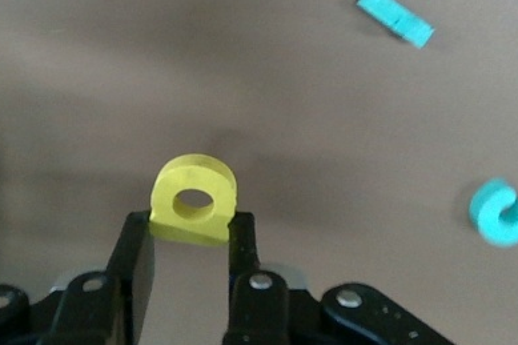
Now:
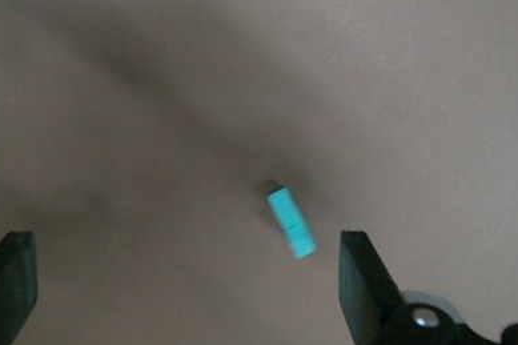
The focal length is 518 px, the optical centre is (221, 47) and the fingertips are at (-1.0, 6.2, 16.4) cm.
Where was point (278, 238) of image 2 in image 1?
[391, 40]
